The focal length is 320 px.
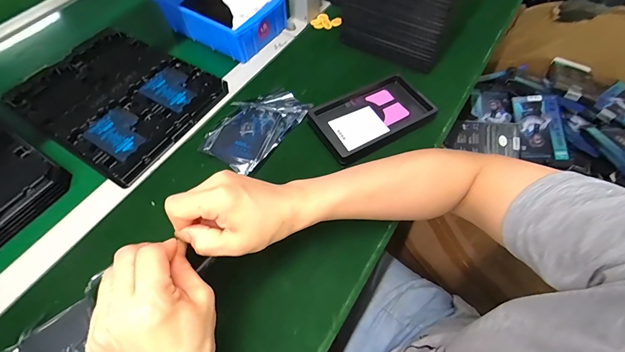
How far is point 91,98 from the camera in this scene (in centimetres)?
48.0

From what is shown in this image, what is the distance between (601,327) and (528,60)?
0.877 meters

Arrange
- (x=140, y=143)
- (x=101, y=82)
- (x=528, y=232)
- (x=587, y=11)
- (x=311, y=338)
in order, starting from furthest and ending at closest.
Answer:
1. (x=587, y=11)
2. (x=101, y=82)
3. (x=140, y=143)
4. (x=311, y=338)
5. (x=528, y=232)

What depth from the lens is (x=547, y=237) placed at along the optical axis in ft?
0.827

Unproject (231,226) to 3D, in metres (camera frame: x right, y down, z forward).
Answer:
(-0.066, 0.041, 0.257)

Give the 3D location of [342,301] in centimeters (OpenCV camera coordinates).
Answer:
(3.1, 13.1, 33.0)

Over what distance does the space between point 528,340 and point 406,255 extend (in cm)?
49.3

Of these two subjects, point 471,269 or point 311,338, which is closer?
point 311,338

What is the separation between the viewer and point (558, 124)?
2.304 feet

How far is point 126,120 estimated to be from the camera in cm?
46.2

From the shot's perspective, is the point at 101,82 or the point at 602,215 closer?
the point at 602,215

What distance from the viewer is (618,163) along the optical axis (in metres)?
0.629

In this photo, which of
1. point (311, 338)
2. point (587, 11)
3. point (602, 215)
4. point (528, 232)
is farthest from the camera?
point (587, 11)

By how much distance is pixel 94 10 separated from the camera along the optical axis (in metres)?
0.708

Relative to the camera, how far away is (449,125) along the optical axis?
0.448m

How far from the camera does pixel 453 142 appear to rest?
0.725 metres

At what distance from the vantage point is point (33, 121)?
46.2 cm

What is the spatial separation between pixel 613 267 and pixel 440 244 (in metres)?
0.420

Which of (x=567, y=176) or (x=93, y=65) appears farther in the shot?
(x=93, y=65)

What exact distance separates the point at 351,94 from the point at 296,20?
0.224m

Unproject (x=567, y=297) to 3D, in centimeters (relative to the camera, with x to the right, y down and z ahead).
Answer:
(18.4, 8.8, 22.9)

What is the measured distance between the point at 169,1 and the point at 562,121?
2.784 feet

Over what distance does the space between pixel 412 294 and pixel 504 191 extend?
30.7cm
